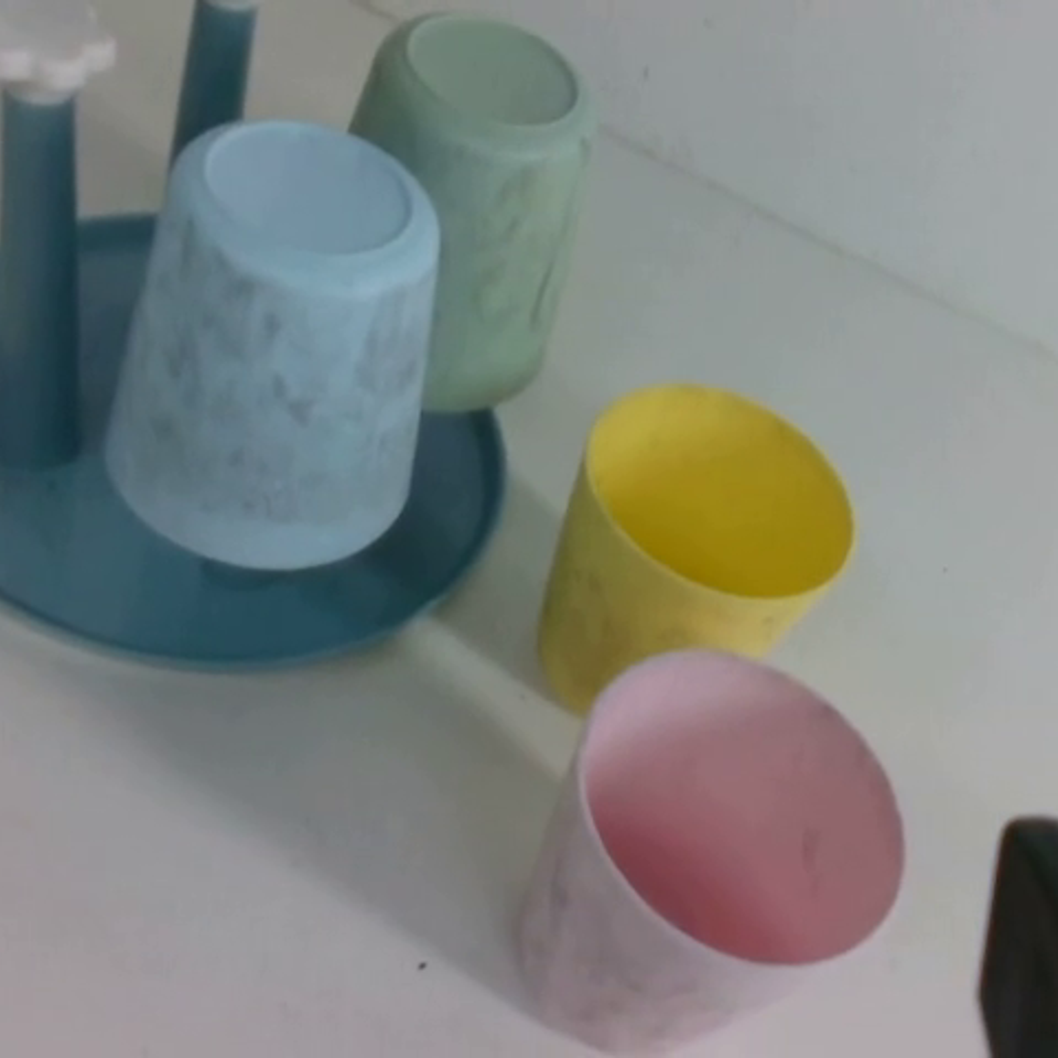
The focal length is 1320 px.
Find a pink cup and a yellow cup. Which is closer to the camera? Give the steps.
Pink cup: pixel (724, 854), depth ≈ 33.4 cm
Yellow cup: pixel (708, 523), depth ≈ 38.5 cm
Compare the depths: 33.4 < 38.5
Closer: pink cup
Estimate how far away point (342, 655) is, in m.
0.37
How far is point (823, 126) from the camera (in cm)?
55.5
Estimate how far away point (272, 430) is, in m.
0.29
